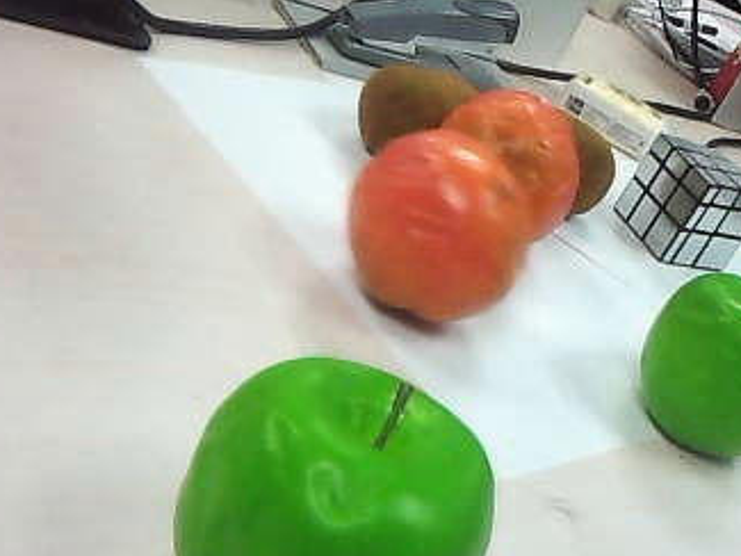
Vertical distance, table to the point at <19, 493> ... 0 mm
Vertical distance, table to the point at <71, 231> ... 0 mm
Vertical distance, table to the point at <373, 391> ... 65 mm
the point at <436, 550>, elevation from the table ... 57 mm
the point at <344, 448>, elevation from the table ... 64 mm
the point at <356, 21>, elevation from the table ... 23 mm
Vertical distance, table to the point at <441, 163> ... 69 mm
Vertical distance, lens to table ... 220 mm
